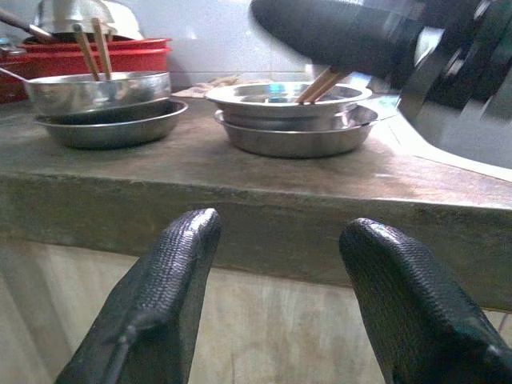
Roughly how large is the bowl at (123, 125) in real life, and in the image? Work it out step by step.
Real size ≈ 12.8 cm
Edge pixels: (51, 135), (178, 118)
Size in pixels = √((178 − 51)² + (135 − 118)²) = 128 px
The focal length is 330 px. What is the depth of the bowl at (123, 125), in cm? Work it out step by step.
Distance = focal length × real size / size in pixels = 330 × 12.8 / 128 = 33.0 cm
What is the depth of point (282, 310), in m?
0.310
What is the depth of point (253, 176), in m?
0.262
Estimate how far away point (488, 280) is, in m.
0.224
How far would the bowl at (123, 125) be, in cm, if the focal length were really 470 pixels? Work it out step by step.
Distance = focal length × real size / size in pixels = 470 × 12.8 / 128 = 47.0 cm
